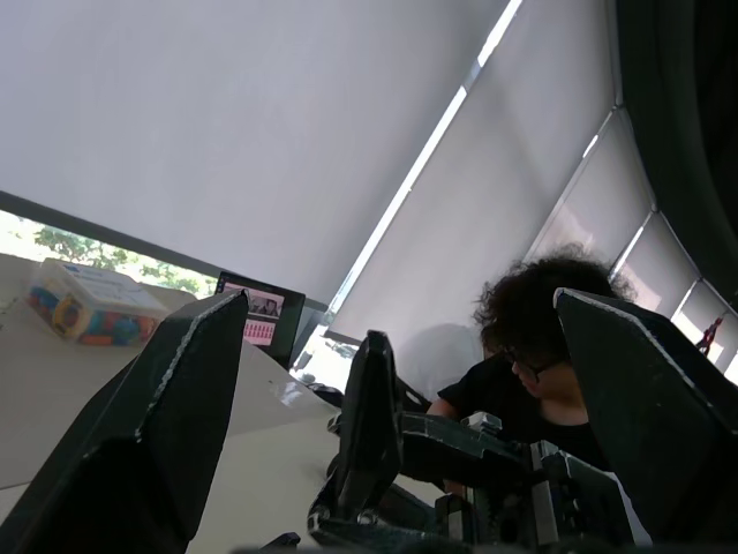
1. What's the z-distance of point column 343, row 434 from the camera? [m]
0.152 m.
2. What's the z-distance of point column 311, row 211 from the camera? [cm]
120.5 cm.
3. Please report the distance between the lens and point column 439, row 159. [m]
1.447 m.
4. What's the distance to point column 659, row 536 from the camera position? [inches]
2.8 in.
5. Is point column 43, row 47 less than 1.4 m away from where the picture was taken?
Yes.
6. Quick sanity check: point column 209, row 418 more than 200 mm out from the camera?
No.
